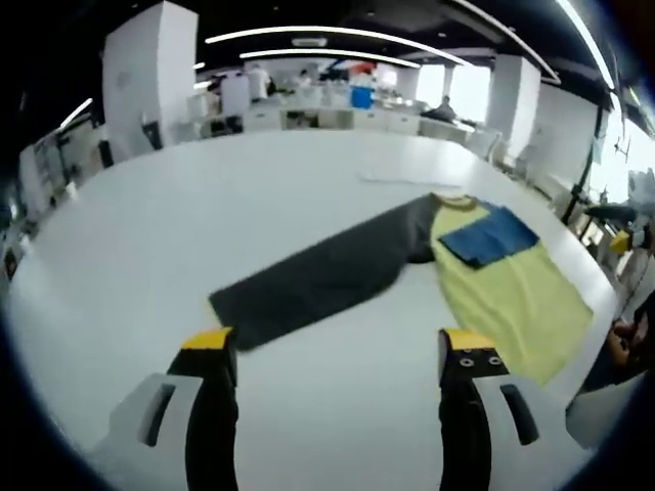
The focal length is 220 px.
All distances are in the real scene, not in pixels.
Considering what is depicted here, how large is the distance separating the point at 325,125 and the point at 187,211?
178.41 inches

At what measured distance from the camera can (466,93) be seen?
12.382ft

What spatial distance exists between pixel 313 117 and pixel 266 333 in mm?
4854

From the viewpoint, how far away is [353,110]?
2006 mm

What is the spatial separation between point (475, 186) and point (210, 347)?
2.319ft

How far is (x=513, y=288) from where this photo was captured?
0.814ft

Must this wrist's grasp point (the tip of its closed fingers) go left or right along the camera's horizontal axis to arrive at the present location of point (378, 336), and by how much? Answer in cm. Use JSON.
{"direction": "right", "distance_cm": 4.6}

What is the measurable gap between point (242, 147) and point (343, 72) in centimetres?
589.9

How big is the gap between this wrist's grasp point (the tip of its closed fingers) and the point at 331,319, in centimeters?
9.9

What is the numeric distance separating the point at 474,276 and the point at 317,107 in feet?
7.311

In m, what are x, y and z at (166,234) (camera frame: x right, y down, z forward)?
(-0.303, -0.010, 0.303)

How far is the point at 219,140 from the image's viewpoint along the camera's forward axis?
2.629 ft

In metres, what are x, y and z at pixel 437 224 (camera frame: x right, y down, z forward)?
(0.183, -0.028, 0.361)

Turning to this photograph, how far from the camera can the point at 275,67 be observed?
180.05 inches

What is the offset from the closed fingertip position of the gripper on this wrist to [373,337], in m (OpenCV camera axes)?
(0.040, 0.047, 0.079)

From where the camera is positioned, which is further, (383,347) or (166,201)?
(166,201)

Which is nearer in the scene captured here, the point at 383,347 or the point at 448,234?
the point at 383,347

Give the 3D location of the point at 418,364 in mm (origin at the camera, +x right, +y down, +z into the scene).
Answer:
(81, 122, 178)

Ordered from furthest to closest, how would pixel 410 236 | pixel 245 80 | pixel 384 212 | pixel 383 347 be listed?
pixel 245 80, pixel 384 212, pixel 410 236, pixel 383 347

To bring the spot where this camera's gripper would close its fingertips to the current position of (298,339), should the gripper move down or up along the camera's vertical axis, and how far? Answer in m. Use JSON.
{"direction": "down", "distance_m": 0.047}

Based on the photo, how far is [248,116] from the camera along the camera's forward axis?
72.01 inches

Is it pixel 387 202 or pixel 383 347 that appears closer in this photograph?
pixel 383 347

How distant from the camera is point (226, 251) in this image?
28.6 cm

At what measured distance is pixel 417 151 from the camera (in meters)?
0.753

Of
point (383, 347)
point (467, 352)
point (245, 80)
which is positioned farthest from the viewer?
point (245, 80)

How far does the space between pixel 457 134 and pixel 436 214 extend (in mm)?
2855

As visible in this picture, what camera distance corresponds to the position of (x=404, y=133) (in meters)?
2.254
